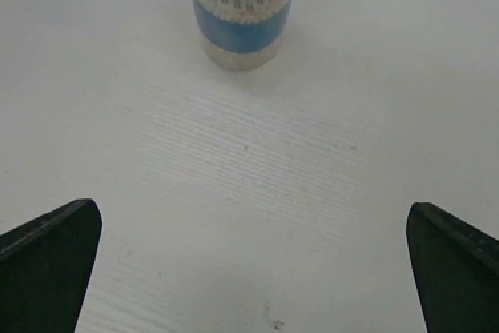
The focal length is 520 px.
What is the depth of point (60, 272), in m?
0.123
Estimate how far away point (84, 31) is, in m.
0.361
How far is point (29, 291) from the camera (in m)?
0.107
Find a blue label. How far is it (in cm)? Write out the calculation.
Pixel: (238, 37)
Edge pixels: (200, 25), (282, 29)
Apparent size = √((282 − 200)² + (29 − 25)²) = 82 px
Actual size ≈ 4.9 cm
Distance = focal length × actual size ÷ apparent size = 520 × 4.9 ÷ 82 = 31.1 cm
